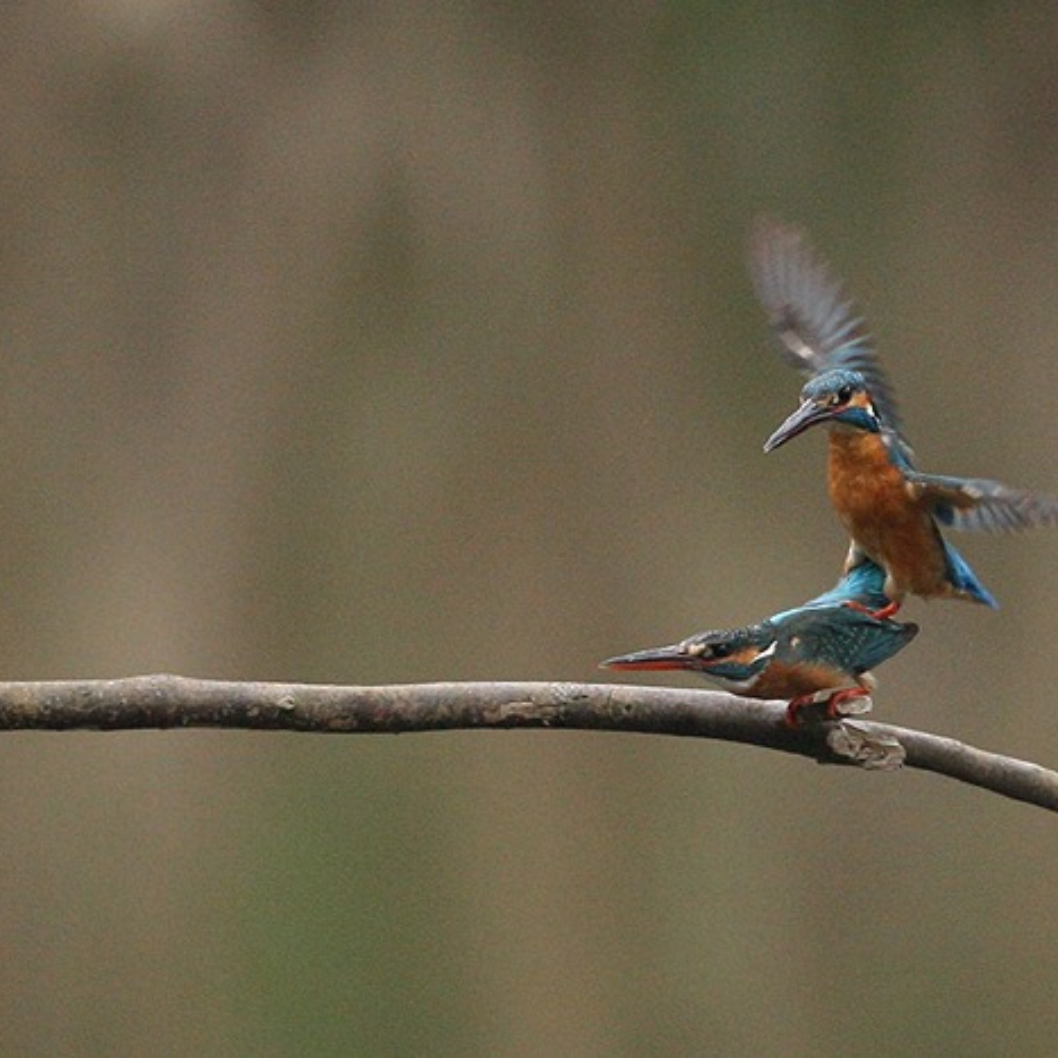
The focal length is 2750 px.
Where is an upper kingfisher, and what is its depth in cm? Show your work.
Location: (880, 447)
Endpoints: (753, 248), (993, 606)
Size in pixels = √((993 - 753)² + (606 - 248)²) = 431 px
Actual size ≈ 17.8 cm
Distance from the camera = focal length × actual size / size in pixels = 2750 × 17.8 / 431 = 113.6 cm
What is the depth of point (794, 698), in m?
1.086
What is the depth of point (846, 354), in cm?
117.4
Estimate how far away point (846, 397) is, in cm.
110.9
